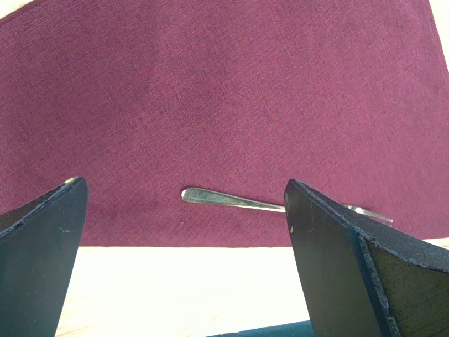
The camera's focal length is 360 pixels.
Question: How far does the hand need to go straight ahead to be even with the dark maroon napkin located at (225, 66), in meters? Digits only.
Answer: 0.122

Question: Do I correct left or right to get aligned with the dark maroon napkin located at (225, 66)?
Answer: right

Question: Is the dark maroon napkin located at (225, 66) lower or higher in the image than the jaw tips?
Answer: higher

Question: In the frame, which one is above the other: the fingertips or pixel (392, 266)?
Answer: the fingertips

